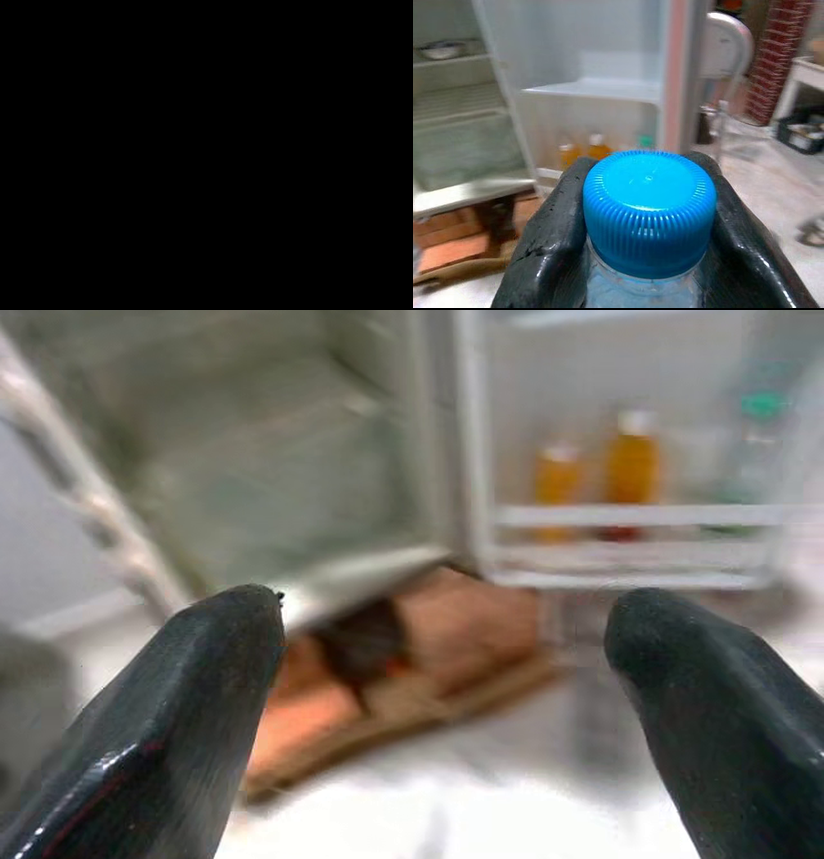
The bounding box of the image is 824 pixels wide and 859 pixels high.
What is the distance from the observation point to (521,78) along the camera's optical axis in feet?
1.87

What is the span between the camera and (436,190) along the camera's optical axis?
2.915ft

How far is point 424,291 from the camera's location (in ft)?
2.85

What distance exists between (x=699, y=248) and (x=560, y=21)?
1.779ft

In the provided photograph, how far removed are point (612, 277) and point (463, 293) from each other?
40.30 inches

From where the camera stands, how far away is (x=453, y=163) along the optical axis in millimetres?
866

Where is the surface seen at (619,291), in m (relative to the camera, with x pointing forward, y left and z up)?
(0.066, -0.001, -0.036)

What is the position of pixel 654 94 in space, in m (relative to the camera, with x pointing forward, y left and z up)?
(0.490, -0.075, 0.109)

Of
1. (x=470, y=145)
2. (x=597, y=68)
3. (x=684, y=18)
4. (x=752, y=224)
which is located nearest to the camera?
(x=752, y=224)

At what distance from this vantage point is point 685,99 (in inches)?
19.41

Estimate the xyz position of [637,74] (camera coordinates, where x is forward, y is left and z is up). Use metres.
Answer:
(0.522, -0.044, 0.156)

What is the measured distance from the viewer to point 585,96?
52.2 cm

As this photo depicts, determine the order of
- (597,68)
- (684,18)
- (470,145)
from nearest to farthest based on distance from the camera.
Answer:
(684,18), (597,68), (470,145)

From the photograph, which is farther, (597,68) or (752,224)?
(597,68)

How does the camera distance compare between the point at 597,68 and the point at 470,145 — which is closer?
the point at 597,68

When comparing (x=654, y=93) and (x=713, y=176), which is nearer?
(x=713, y=176)

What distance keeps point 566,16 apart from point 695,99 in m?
0.30

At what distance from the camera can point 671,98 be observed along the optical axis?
0.46 meters

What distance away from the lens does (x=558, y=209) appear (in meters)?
0.06

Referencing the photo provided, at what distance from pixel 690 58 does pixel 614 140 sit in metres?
0.26

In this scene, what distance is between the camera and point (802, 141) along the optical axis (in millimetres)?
1318

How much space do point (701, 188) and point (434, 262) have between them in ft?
3.56

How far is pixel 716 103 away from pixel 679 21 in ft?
1.63
